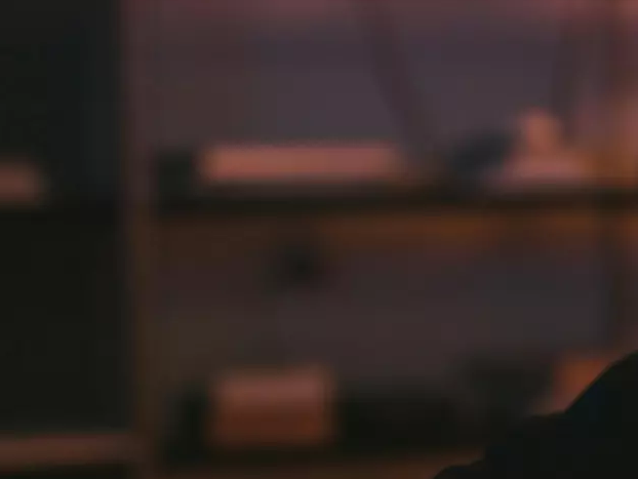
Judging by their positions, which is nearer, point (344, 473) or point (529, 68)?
point (344, 473)

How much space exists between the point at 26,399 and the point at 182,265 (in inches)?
15.8

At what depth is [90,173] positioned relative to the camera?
2.70 metres

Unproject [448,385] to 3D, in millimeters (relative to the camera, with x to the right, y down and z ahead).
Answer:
(266, 300, 2922)

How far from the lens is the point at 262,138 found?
283 centimetres

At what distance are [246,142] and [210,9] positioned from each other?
0.27 metres

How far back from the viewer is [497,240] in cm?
296

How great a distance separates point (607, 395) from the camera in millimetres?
1141

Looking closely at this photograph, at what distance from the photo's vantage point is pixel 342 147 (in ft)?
8.53

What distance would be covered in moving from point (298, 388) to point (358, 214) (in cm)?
35

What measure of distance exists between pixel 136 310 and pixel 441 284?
770 mm

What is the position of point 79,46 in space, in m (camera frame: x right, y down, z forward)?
(-0.46, -0.37, 2.70)

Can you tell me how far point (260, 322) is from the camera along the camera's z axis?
9.25 ft

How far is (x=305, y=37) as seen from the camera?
286cm

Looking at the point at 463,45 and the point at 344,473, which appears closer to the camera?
the point at 344,473

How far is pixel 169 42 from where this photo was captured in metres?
2.79

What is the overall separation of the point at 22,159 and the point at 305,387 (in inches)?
25.8

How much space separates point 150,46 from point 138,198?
1.43ft

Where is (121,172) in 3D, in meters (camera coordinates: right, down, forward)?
(-0.34, -0.11, 2.42)

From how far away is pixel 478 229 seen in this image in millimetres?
2944
